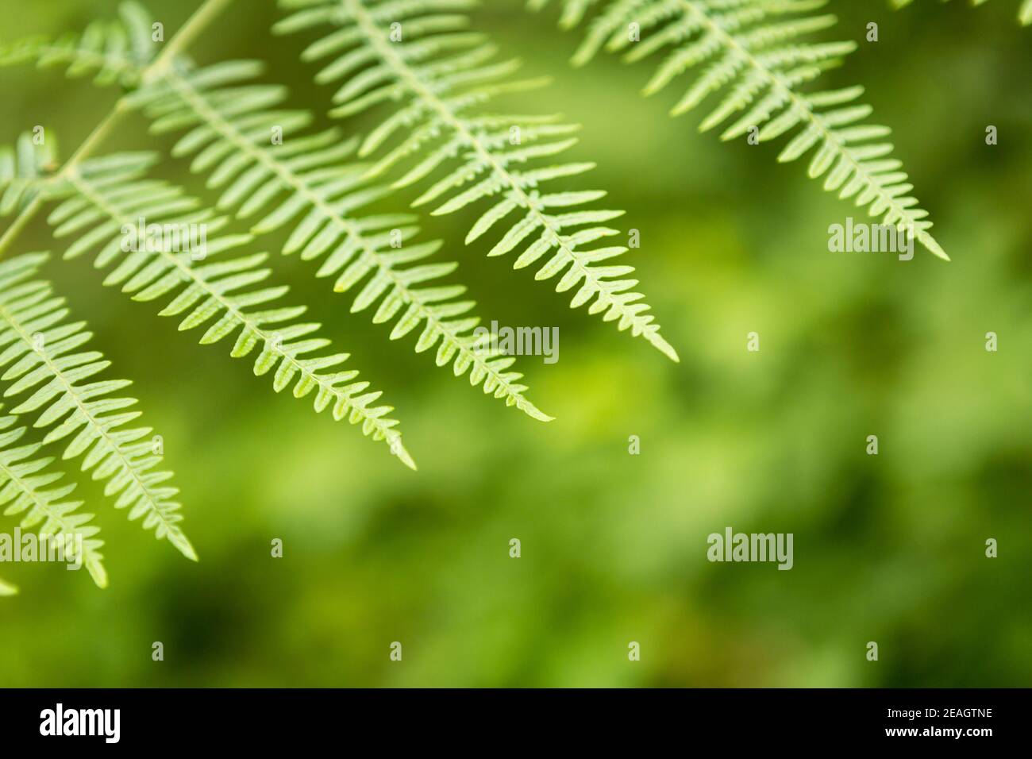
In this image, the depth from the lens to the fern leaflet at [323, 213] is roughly 26.1cm.
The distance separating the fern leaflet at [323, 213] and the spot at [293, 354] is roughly 3.2cm.
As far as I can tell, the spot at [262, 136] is 27.1cm from the camera.
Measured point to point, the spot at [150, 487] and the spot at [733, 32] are 16.3cm apart.
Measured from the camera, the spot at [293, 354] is 25.6cm away.
